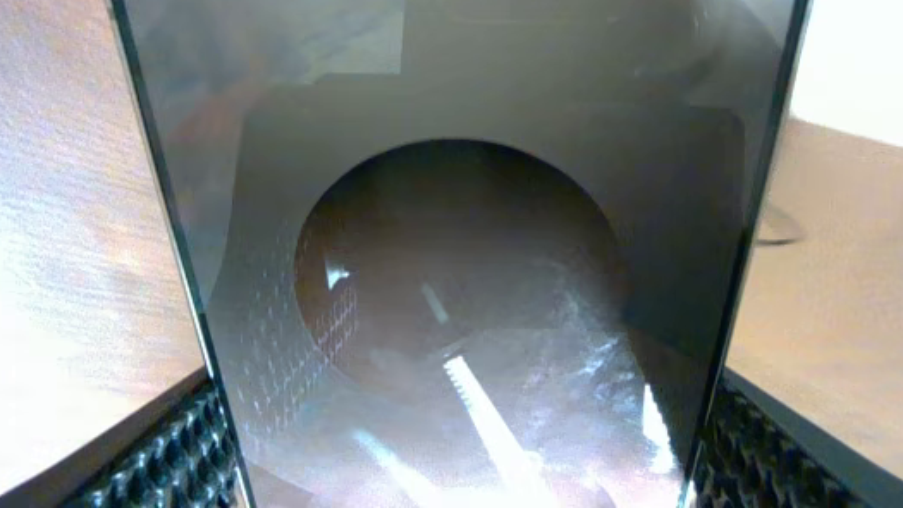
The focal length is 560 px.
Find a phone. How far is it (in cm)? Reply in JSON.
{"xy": [460, 76], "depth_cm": 6.6}
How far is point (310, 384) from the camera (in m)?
0.087
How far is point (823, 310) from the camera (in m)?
0.849
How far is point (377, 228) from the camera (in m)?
0.075
